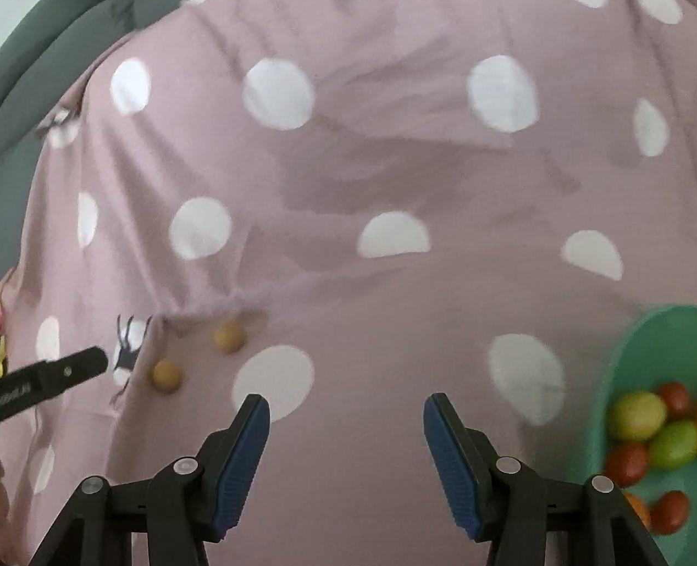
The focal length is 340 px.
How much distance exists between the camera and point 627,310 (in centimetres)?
21.4

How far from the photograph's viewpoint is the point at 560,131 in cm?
25.4

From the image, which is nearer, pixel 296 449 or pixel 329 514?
pixel 329 514

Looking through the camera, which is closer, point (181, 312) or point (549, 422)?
point (549, 422)

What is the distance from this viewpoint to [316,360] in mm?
260

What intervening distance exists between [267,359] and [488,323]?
6.92 inches

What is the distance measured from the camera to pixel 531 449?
0.491 ft

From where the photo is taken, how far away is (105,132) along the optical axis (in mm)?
300

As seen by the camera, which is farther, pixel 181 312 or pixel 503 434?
pixel 181 312

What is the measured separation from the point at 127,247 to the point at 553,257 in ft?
1.441

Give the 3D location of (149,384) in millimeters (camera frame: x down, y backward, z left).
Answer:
(86, -254, 177)

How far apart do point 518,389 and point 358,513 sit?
0.395 ft

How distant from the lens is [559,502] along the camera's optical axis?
0.058 m

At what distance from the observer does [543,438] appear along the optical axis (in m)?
0.162

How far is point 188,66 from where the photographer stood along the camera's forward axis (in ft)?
0.863

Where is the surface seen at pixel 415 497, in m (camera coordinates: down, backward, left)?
(0.123, -0.166, -0.040)

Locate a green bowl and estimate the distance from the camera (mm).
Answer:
[620, 354], 122 mm

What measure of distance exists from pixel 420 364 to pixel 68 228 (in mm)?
455
